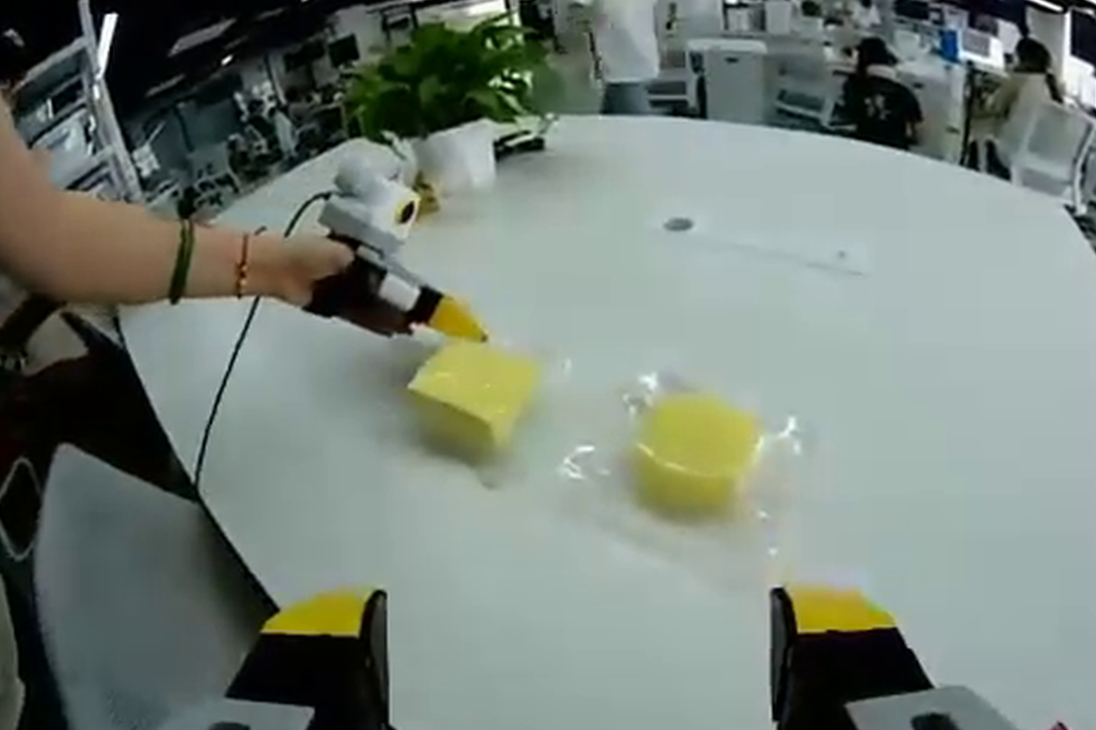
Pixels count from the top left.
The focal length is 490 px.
how wide the yellow plastic-wrapped silicone block at column 696, row 439 is?
Answer: 0.077 meters wide.
Guess how far the yellow plastic-wrapped silicone block at column 696, row 439 is from the lens.
Answer: 0.304 meters or so.
depth of the potted plant at column 451, row 82
Answer: Somewhere near 0.692 meters.
Please determine how far apart the yellow plastic-wrapped silicone block at column 696, row 439 and the potted plant at column 451, row 82 are.
Answer: It comes to 0.716 meters.
